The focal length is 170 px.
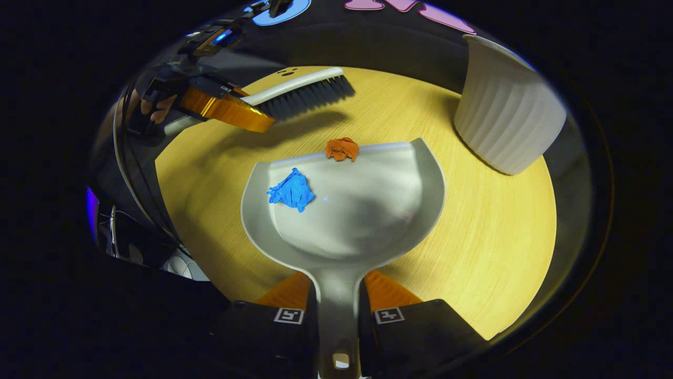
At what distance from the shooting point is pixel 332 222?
15.6 centimetres

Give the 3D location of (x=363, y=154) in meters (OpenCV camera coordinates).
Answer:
(0.027, -0.048, 0.174)

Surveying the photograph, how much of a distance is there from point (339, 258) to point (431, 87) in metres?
0.501

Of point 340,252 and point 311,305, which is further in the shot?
point 340,252

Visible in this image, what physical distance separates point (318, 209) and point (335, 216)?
1.9 centimetres

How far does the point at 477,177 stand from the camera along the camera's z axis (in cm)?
19.0

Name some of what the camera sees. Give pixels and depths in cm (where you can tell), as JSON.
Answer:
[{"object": "grey dustpan", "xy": [357, 210], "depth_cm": 15.7}, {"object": "blue paper wad", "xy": [292, 190], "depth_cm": 17.2}, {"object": "broom", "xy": [302, 95], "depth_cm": 18.0}, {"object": "white ribbed garbage bin", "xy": [507, 123]}, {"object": "orange wad", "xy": [342, 148], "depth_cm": 17.6}]

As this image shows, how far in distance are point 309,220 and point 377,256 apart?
0.074m

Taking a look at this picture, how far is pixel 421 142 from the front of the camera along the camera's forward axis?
0.148 metres

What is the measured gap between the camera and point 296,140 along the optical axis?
278 mm

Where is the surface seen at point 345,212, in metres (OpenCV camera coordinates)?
(0.008, 0.021, 0.158)

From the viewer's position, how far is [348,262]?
124 mm

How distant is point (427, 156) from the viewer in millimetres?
141

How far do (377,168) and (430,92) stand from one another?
346mm

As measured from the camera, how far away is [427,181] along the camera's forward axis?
141mm

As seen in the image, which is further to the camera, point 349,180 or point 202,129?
point 202,129

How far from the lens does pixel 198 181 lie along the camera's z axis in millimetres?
280

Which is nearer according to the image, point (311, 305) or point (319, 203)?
point (311, 305)
